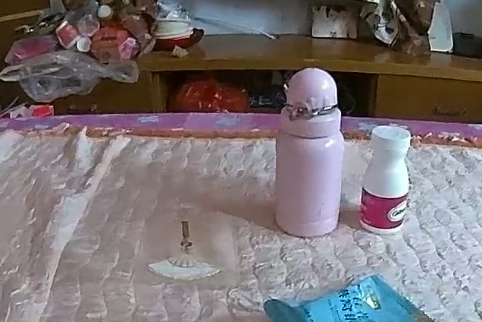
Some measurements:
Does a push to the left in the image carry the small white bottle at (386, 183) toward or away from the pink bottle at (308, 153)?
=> toward
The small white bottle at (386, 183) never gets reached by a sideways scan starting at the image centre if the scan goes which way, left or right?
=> left
